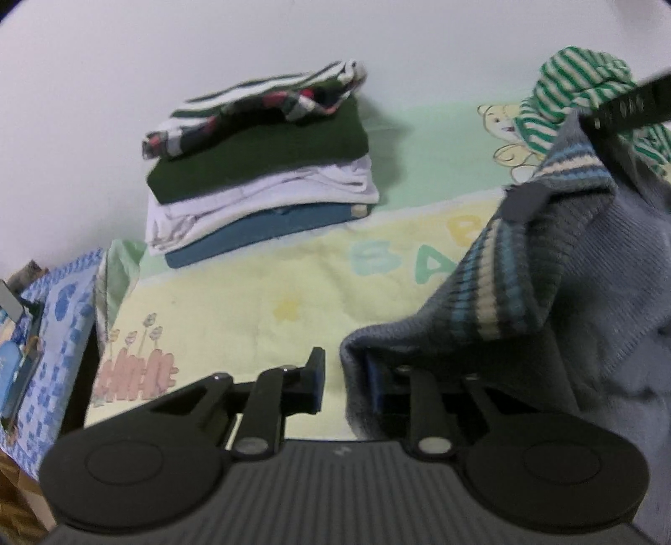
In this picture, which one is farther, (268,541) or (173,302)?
(173,302)

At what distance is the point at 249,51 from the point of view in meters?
0.34

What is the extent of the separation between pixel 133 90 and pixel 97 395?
17.38 inches

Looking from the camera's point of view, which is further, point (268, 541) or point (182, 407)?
point (182, 407)

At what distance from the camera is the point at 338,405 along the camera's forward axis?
18.2 cm

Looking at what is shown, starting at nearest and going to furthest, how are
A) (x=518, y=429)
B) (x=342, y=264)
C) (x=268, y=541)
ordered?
(x=268, y=541), (x=518, y=429), (x=342, y=264)

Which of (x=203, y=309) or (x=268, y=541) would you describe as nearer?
(x=268, y=541)

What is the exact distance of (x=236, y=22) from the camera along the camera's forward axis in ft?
0.99

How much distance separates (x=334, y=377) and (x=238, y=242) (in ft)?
0.57

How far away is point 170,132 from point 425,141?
295 millimetres

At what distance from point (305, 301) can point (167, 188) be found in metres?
0.17

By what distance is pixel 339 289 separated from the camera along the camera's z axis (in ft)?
0.80

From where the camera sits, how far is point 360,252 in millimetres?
263

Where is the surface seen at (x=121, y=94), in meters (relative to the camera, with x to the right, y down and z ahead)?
(-0.363, -0.299, 0.340)

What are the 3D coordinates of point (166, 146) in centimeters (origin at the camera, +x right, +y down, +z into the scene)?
(-15.9, -11.7, 22.5)

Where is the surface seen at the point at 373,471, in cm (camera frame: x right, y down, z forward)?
(0.5, 3.8, 5.3)

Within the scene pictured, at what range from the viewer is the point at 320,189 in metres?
0.26

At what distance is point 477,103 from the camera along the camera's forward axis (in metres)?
0.40

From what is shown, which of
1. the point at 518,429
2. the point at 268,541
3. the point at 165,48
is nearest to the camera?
the point at 268,541

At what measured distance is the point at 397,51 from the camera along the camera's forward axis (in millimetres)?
356

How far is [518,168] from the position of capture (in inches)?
11.36

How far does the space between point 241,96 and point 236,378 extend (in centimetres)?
29.2

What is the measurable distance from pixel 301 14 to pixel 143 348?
0.45m
